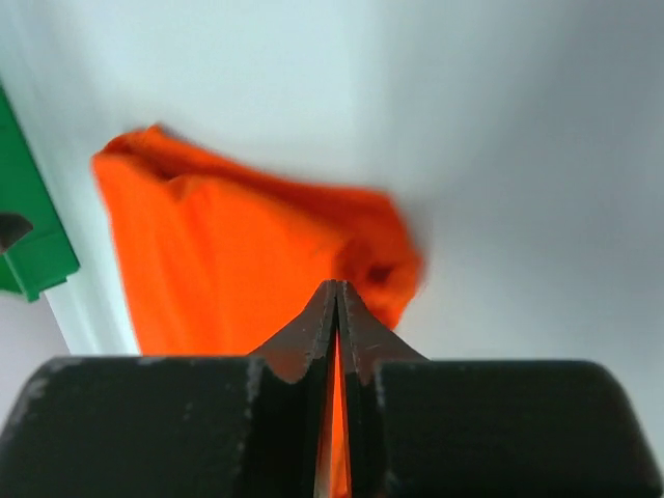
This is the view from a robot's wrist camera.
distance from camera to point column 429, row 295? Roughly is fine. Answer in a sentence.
The camera's distance to point column 429, row 295 comes out to 0.19m.
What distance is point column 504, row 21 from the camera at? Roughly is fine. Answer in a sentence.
From the viewpoint of this photo, point column 504, row 21 is 0.13m away.
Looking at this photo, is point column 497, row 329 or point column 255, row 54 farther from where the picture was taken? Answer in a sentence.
Seen from the camera, of point column 497, row 329 and point column 255, row 54 the further one is point column 255, row 54.
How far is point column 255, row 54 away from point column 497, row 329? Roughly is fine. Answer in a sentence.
The distance of point column 255, row 54 from point column 497, row 329 is about 0.19m.
